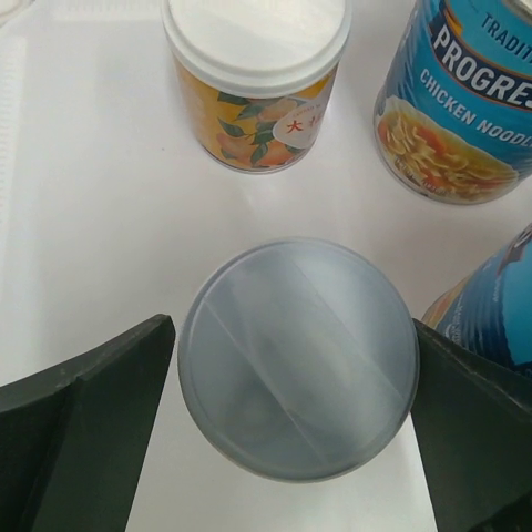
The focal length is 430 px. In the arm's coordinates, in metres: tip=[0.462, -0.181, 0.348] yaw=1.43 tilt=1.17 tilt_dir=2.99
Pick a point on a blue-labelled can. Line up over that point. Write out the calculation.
Blue-labelled can: pixel (495, 83)
Spot straight below the gripper: (279, 325)
Error right in the image ≈ 0.064 m
Error up in the image ≈ 0.068 m
Image right, in the arm's axes = (cos(yaw), sin(yaw)) = (cos(1.43), sin(1.43)) = (0.140, 0.990)
Image up, in the arm's axes = (-sin(yaw), cos(yaw)) = (-0.990, 0.140)
Move = error right × image right + error up × image up = 0.064 × (0.140, 0.990) + 0.068 × (-0.990, 0.140) = (-0.058, 0.073) m
Goal = tip + move = (0.462, -0.181) + (-0.058, 0.073) = (0.404, -0.108) m
Distance to move = √((-0.058)² + 0.073²) = 0.093 m
Lined up before the move (within 0.02 m)? 0.093 ≥ 0.02, so no
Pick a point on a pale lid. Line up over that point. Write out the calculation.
Pale lid: pixel (255, 49)
Spot straight below the gripper: (279, 325)
Error right in the image ≈ -0.009 m
Error up in the image ≈ 0.087 m
Image right, in the arm's axes = (cos(yaw), sin(yaw)) = (cos(1.43), sin(1.43)) = (0.140, 0.990)
Image up, in the arm's axes = (-sin(yaw), cos(yaw)) = (-0.990, 0.140)
Move = error right × image right + error up × image up = -0.009 × (0.140, 0.990) + 0.087 × (-0.990, 0.140) = (-0.087, 0.003) m
Goal = tip + move = (0.462, -0.181) + (-0.087, 0.003) = (0.375, -0.178) m
Distance to move = √((-0.087)² + 0.003²) = 0.087 m
Lined up before the move (within 0.02 m)? 0.087 ≥ 0.02, so no
